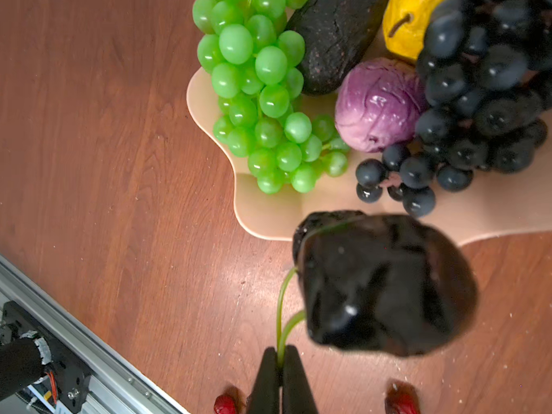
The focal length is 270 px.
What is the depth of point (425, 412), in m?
0.220
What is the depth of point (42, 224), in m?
0.403
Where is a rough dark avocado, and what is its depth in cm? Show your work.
Location: (336, 29)
Edge pixels: (307, 2), (367, 48)
Apparent span = sqrt((367 - 307)^2 + (48 - 2)^2) = 76 px
True span: about 4.6 cm
Distance from the camera = focal length * true span / apparent span = 270 * 4.6 / 76 = 16.3 cm
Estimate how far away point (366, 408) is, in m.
0.238
